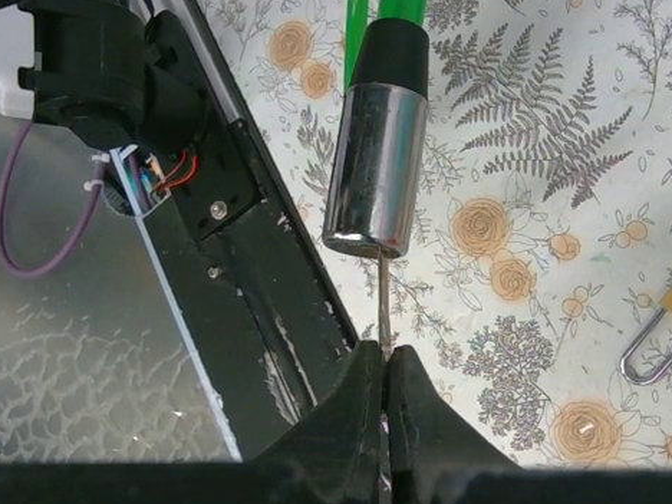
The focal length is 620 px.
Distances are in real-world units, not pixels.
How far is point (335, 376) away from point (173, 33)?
323mm

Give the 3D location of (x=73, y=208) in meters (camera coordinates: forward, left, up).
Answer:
(0.588, 0.236, 0.038)

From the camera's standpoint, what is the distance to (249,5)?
522 mm

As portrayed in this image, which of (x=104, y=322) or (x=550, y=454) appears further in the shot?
(x=104, y=322)

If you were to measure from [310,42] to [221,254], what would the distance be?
0.18m

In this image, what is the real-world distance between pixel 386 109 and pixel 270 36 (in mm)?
391

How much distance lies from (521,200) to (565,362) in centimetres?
10.8

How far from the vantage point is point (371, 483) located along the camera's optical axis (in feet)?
0.23

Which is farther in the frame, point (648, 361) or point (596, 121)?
point (596, 121)

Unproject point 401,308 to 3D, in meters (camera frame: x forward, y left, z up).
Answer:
(0.431, -0.046, -0.039)

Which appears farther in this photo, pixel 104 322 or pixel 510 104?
pixel 104 322

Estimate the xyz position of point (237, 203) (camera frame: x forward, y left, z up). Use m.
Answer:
(0.497, 0.076, 0.038)

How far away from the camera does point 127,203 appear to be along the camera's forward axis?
0.56 m

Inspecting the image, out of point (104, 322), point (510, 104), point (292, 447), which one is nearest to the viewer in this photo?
point (292, 447)

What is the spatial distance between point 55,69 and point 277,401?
10.43 inches

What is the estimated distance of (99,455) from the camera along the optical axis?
1.775 feet

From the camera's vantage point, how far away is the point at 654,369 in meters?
0.35

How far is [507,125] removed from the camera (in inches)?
16.15

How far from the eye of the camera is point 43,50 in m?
0.40

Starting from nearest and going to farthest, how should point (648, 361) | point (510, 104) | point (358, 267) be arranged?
1. point (648, 361)
2. point (510, 104)
3. point (358, 267)

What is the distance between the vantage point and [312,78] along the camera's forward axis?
48.7cm

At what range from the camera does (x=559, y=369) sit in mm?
377

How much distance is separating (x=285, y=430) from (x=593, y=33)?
34.6 cm
